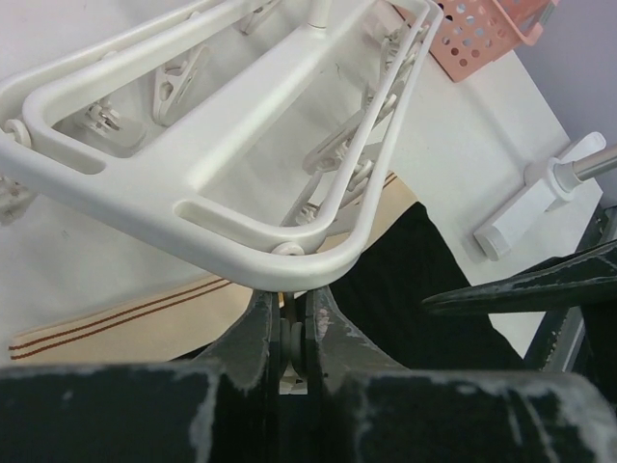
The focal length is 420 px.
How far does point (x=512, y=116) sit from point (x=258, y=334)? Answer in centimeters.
53.5 cm

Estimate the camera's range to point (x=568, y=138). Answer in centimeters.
60.1 cm

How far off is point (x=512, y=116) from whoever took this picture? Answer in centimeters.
52.3 cm

